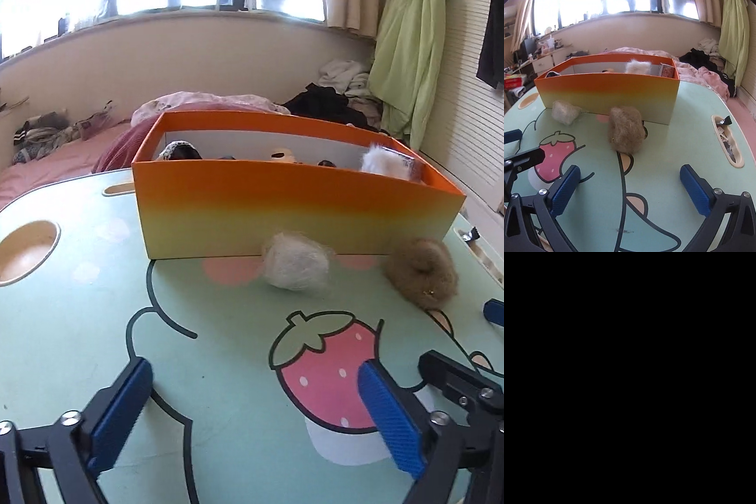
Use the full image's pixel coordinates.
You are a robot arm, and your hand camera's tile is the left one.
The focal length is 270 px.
What's the distance from my viewpoint to the brown fluffy pouch located at (x=421, y=274)?
The depth is 0.156 m.

Find the distance between the white fluffy ball located at (x=295, y=268) and the brown fluffy pouch located at (x=421, y=274).
Estimated: 0.091 m.

I'm about to grab the white fluffy ball located at (x=295, y=268). How wide is it?
I'd estimate 0.037 m.

